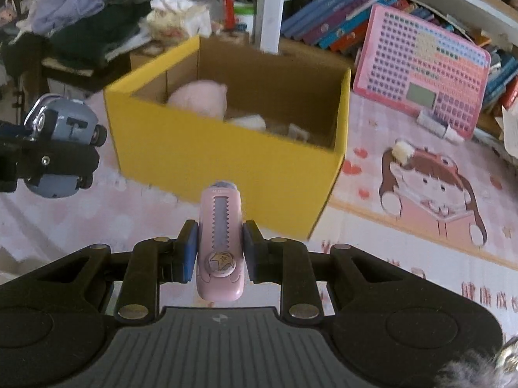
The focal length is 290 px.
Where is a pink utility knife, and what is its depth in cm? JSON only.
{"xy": [219, 242], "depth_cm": 12.1}
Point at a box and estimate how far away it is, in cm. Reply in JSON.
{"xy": [228, 148], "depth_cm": 25.3}
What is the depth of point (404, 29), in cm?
48.6
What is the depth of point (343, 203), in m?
0.331
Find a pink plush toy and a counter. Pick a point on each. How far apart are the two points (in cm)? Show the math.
Pink plush toy: pixel (199, 97), depth ≈ 36.7 cm
Counter: pixel (422, 249), depth ≈ 27.4 cm
Offset in the image plane ≈ 33.1 cm
Depth offset = 36.7 − 27.4 = 9.3 cm
Straight-line distance = √(offset in the image plane² + depth offset²) = √(33.1² + 9.3²) = 34.4 cm
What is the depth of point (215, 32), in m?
0.661
